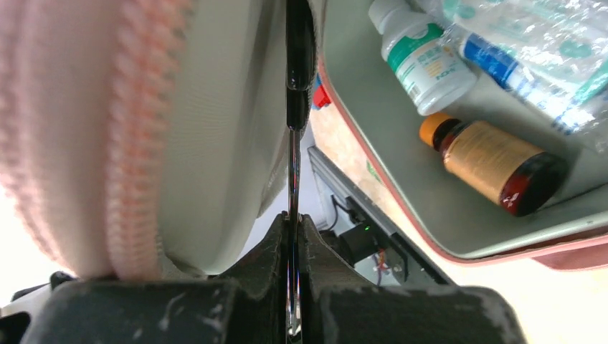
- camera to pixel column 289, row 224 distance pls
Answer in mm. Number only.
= 121
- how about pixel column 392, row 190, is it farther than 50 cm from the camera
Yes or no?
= no
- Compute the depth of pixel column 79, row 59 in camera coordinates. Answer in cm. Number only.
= 4.7
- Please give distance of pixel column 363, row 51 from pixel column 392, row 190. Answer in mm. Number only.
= 138
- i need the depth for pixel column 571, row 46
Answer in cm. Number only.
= 13.2
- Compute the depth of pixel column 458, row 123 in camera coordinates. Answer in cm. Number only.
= 24.9
